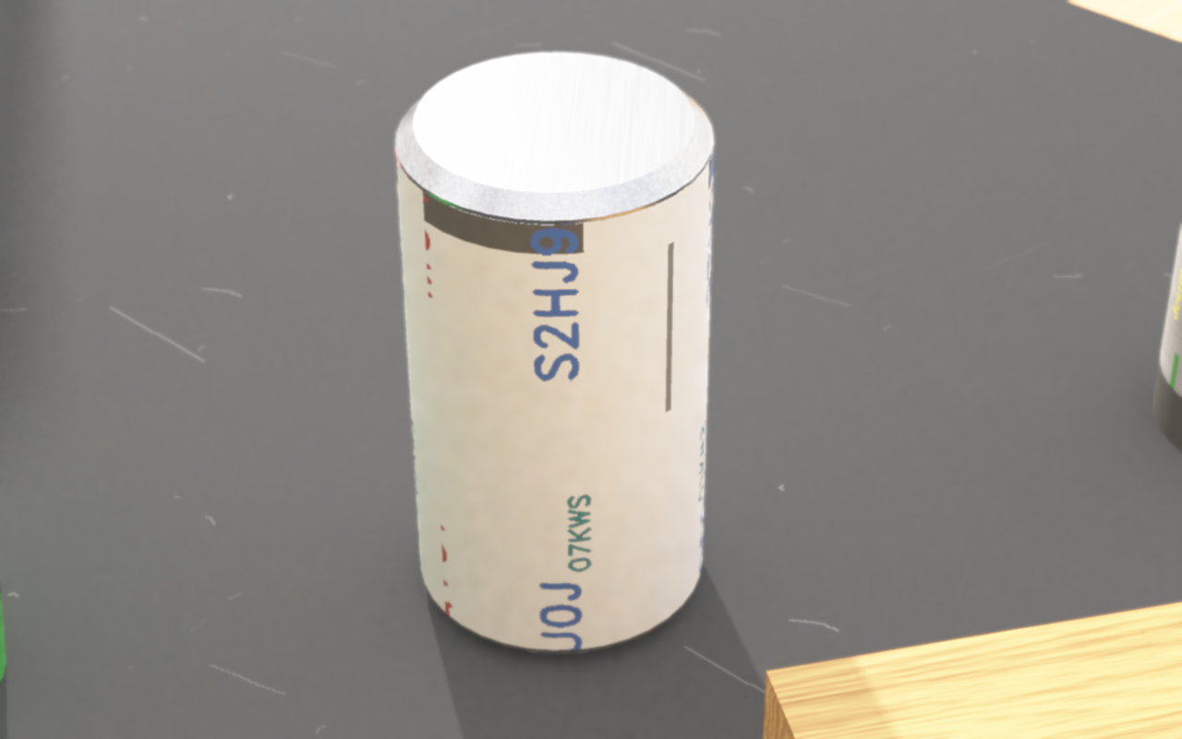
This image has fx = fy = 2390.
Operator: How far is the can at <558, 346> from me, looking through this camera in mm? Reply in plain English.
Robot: The distance between the lens and the can at <558, 346> is 486 mm.
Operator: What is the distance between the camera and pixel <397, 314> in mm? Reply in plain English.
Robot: The image puts pixel <397, 314> at a depth of 653 mm.
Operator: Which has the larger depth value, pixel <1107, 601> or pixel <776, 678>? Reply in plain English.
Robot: Of pixel <1107, 601> and pixel <776, 678>, the one farther from the camera is pixel <1107, 601>.
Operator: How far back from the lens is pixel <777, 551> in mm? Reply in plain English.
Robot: Judging by eye, pixel <777, 551> is 570 mm from the camera.
